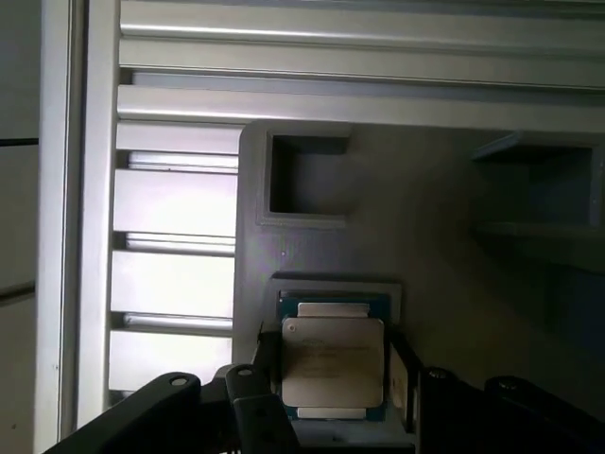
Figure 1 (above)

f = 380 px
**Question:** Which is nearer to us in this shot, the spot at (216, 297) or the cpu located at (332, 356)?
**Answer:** The cpu located at (332, 356)

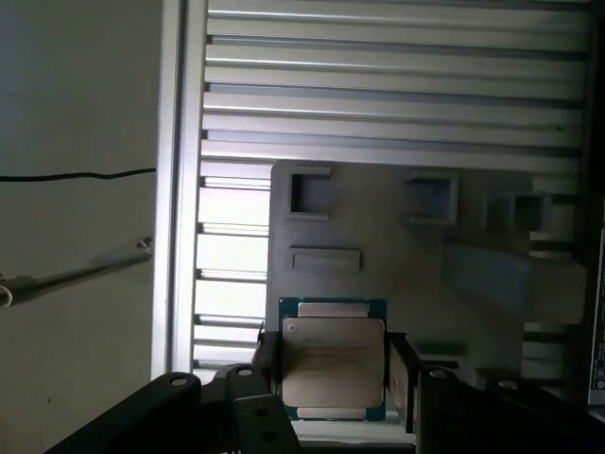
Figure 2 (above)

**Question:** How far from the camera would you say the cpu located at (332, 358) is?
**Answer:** Around 15.5 cm

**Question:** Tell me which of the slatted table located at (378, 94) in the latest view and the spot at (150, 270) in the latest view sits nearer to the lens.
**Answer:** The slatted table located at (378, 94) in the latest view

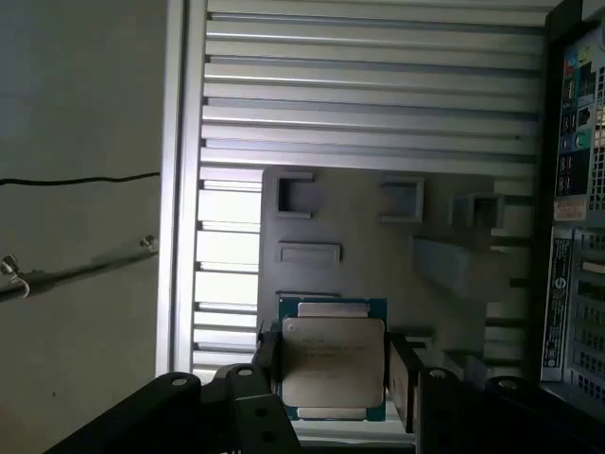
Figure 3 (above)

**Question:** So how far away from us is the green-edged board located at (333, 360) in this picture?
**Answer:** Around 15.6 cm

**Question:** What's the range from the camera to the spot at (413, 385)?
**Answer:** Around 12.1 cm

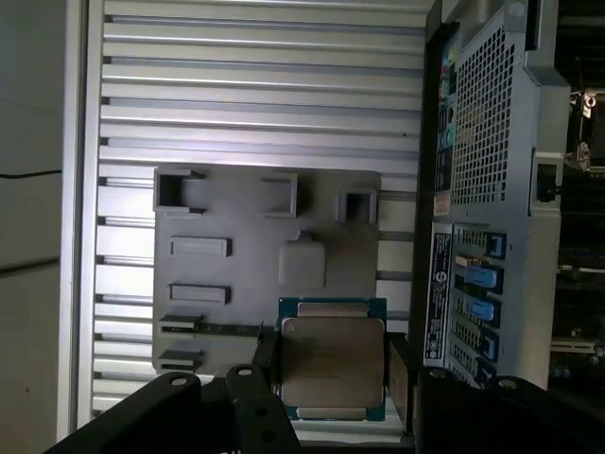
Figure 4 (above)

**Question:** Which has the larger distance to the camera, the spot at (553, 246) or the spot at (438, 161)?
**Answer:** The spot at (438, 161)

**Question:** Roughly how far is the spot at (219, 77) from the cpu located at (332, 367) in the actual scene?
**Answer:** Around 30.9 cm

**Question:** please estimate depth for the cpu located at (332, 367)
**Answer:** Around 15.5 cm

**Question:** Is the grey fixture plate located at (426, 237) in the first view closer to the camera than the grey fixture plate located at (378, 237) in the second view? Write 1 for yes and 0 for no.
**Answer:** 1

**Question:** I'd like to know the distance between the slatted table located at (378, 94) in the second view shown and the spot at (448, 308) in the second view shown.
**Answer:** Around 18.9 cm

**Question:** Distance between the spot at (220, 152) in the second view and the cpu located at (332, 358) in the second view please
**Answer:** Around 21.7 cm

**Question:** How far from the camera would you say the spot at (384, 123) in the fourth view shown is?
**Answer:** Around 36.3 cm

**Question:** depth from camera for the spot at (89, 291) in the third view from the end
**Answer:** Around 116.2 cm

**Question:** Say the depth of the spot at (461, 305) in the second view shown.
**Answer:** Around 31.3 cm

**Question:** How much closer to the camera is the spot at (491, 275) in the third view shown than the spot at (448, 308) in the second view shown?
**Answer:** 9.9 cm

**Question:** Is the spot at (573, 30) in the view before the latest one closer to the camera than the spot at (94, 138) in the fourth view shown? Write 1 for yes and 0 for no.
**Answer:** 1

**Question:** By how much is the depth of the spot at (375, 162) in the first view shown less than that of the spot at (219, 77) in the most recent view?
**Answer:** 19.3 cm

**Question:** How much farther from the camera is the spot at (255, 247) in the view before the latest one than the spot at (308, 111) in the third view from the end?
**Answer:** 4.8 cm

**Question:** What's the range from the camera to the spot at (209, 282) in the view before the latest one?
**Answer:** Around 36.4 cm

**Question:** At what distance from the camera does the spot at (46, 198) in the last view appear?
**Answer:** Around 120.3 cm

